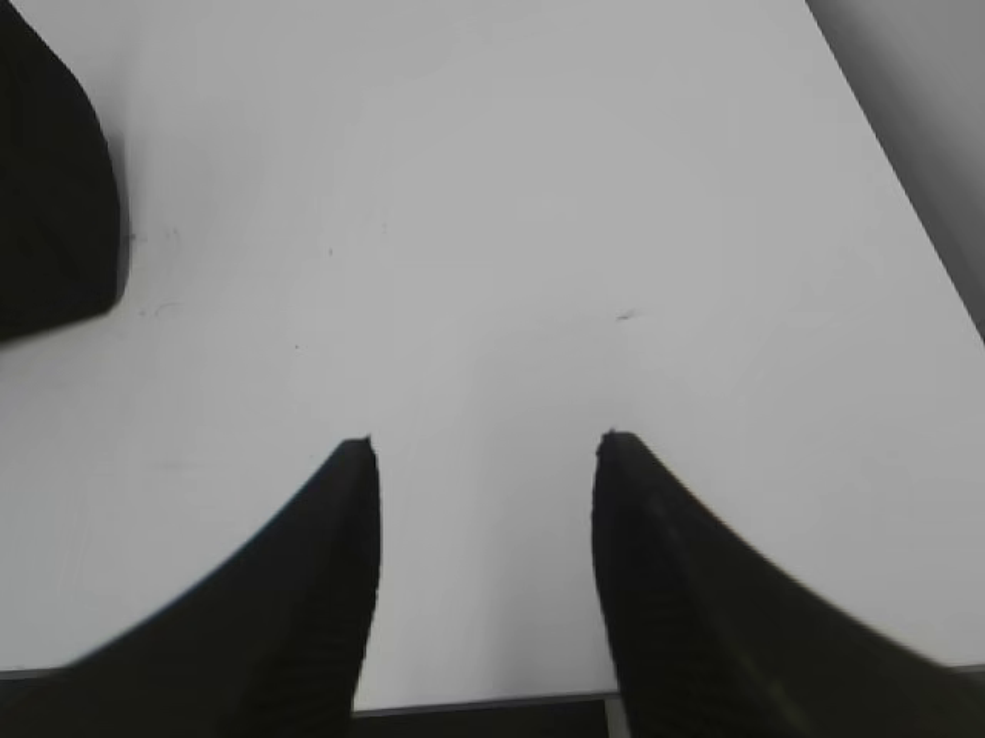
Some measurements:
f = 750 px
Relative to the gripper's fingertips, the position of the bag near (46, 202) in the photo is higher.
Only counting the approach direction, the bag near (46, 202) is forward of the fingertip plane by 10in.
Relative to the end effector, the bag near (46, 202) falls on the left.
